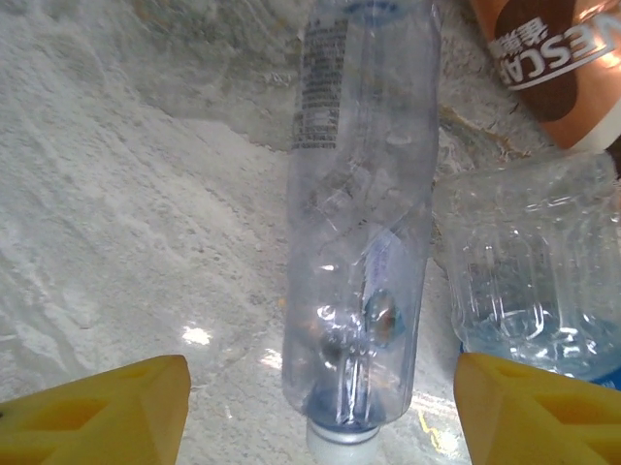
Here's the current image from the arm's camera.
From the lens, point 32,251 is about 18.4 cm away.
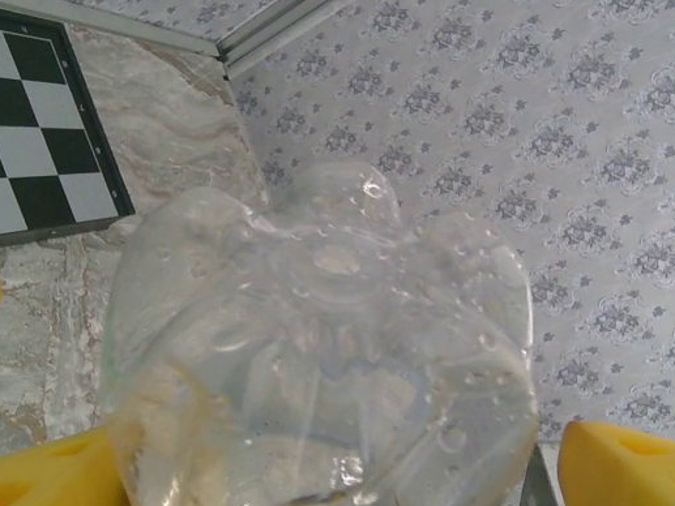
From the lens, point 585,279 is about 62.2 cm away.
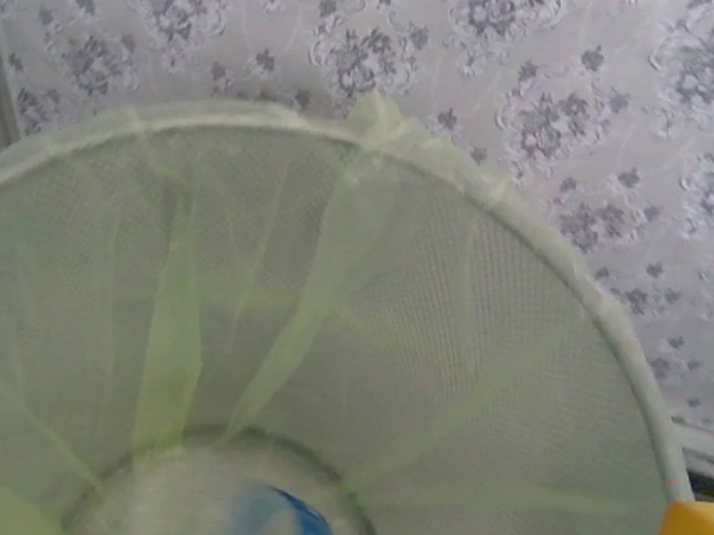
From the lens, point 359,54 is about 38.8 cm away.
